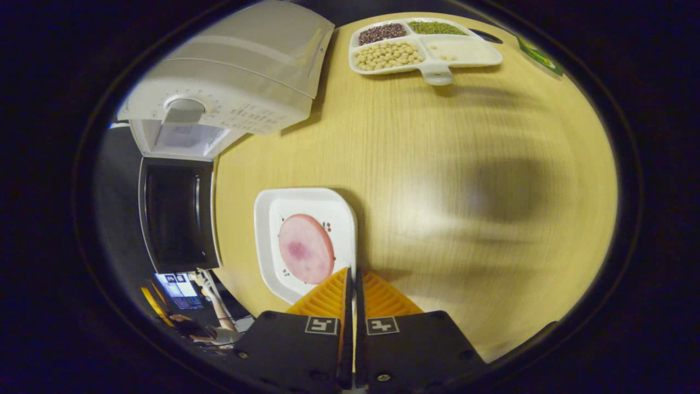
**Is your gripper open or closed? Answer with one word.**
Closed

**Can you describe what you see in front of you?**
I see a light wooden table through a fisheye view, with my gripper at the bottom edge. A white tray holding a round, flat item is just ahead of the gripper, and a white microwave with its door open is on the left. At the far side there is a divided white dish with beans and other small grains in its compartments.

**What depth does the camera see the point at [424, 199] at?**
116 millimetres

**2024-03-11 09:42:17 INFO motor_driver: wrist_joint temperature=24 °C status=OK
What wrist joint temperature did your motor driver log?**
The logged wrist joint temperature was 24 °C.

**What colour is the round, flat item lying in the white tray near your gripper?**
It is pink.

